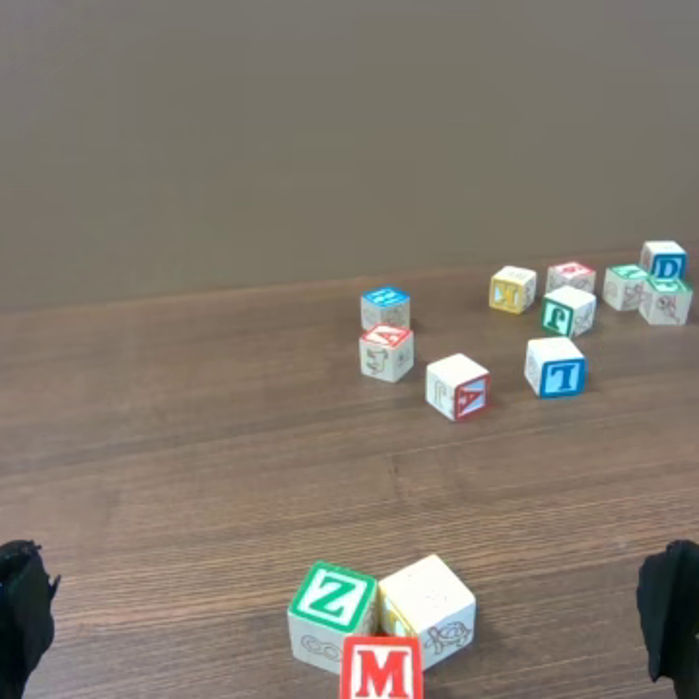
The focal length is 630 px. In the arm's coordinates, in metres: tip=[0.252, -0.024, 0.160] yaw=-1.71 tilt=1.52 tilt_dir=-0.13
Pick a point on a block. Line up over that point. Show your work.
Block: at (426, 599)
Spot straight below the gripper: below the picture
Offset right in the picture ≈ 0.023 m
Offset up in the picture ≈ 0.109 m
Picture right, in the arm's axes = (cos(yaw), sin(yaw)) = (cos(-1.71), sin(-1.71)) = (-0.139, -0.990)
Picture up, in the arm's axes = (-sin(yaw), cos(yaw)) = (0.990, -0.139)
Move = offset right * picture right + offset up * picture up = 0.023 * (-0.139, -0.990) + 0.109 * (0.990, -0.139) = (0.105, -0.038) m
Goal = tip + move = (0.252, -0.024) + (0.105, -0.038) = (0.357, -0.062) m
Distance to move = sqrt(0.105^2 + (-0.038)^2) = 0.112 m
Lined up to begin with (within 0.02 m)? 0.112 >= 0.02, so no
